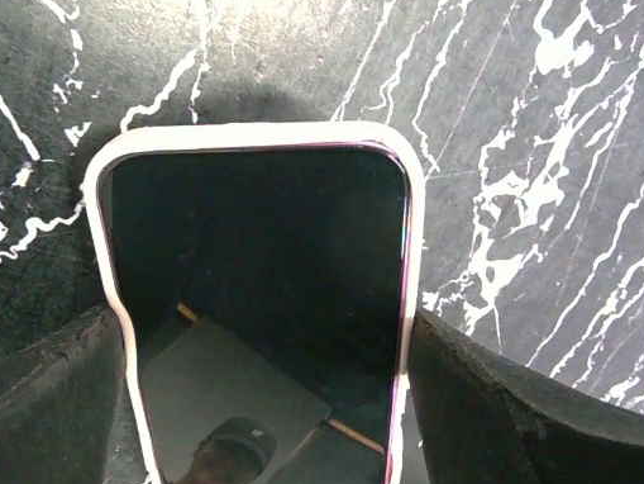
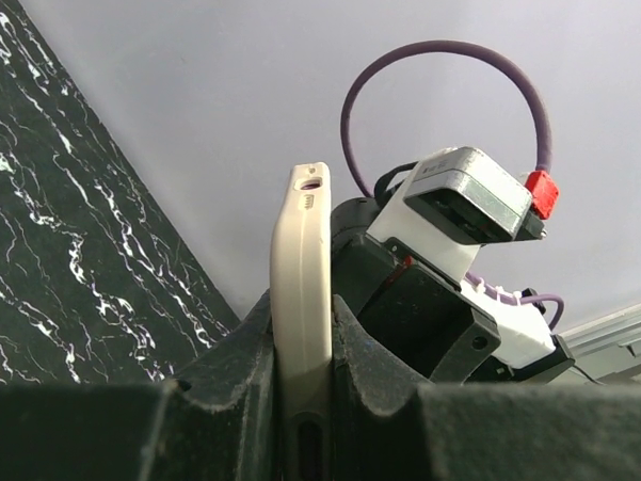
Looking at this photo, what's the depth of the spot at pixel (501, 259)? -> ~78.7 cm
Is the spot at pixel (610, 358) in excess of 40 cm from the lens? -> yes
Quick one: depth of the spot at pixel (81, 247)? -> ~54.5 cm
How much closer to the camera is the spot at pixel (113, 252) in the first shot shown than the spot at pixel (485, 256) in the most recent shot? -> 65.5 cm
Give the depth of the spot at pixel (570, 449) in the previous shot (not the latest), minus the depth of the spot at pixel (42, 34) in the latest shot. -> -59.9 cm
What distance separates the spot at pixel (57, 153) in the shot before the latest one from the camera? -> ~11.9 cm
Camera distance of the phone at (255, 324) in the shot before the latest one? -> ~14.2 cm
